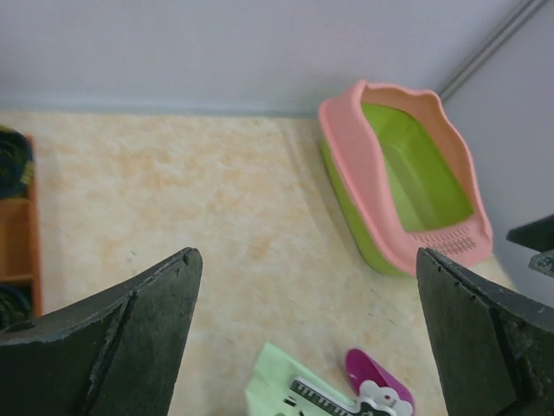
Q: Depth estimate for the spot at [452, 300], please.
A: Estimated at 10.6 centimeters.
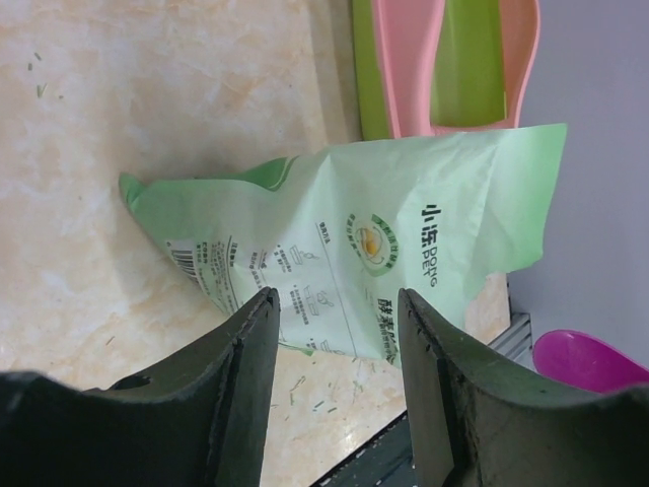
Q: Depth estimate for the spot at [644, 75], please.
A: Estimated at 68.0 centimeters.
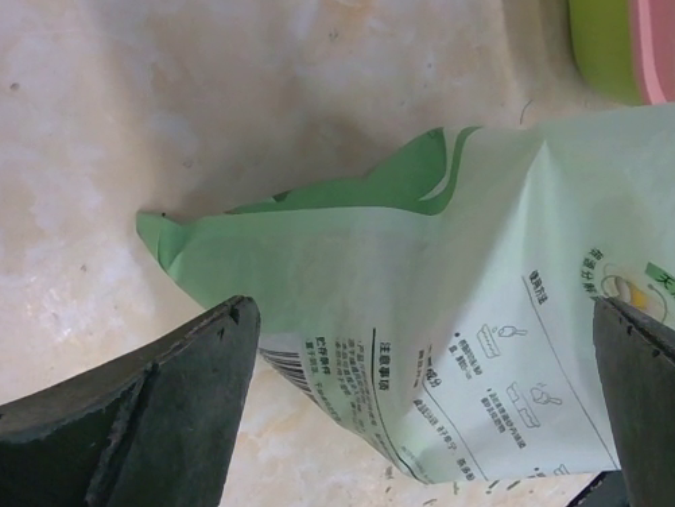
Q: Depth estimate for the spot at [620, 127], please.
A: Estimated at 17.6 centimeters.
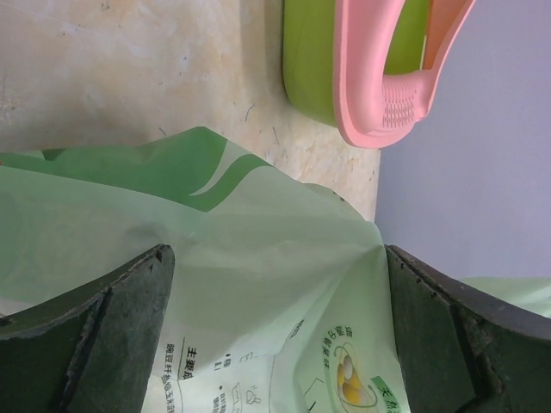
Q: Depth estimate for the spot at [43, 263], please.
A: Estimated at 14.5 centimeters.
